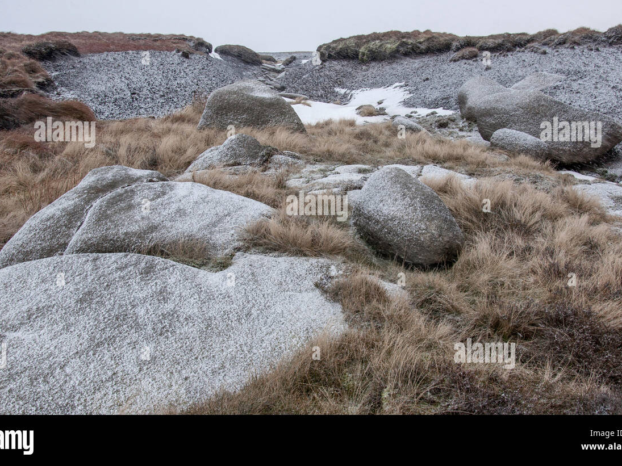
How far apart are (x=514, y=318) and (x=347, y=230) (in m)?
1.92

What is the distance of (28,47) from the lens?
18.6m

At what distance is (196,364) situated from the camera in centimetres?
200

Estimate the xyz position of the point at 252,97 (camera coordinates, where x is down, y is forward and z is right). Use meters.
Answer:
(-3.60, 9.49, -1.56)

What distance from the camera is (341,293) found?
8.82 ft

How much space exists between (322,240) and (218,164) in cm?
374

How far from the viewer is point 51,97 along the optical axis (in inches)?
521

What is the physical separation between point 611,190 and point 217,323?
23.3 feet

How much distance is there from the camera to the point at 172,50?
2468cm

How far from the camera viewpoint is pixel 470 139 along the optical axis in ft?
33.1

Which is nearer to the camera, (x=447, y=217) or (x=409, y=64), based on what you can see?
(x=447, y=217)

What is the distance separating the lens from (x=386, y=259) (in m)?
3.60

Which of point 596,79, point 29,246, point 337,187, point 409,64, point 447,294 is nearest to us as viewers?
point 447,294

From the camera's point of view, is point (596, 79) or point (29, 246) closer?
point (29, 246)

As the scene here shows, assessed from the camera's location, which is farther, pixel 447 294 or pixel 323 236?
pixel 323 236

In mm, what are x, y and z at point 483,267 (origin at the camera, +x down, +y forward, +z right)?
(313, 3222, 1581)

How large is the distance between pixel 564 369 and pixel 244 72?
2696cm

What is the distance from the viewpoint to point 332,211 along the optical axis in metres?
4.27

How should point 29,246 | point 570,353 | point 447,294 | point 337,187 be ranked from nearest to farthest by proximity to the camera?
1. point 570,353
2. point 447,294
3. point 29,246
4. point 337,187

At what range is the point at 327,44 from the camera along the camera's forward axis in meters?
32.5

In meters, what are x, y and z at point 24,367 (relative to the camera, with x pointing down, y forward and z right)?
(0.70, 1.87, -1.49)

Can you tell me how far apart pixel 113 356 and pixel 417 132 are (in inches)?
391

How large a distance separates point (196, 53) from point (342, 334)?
25.9 meters
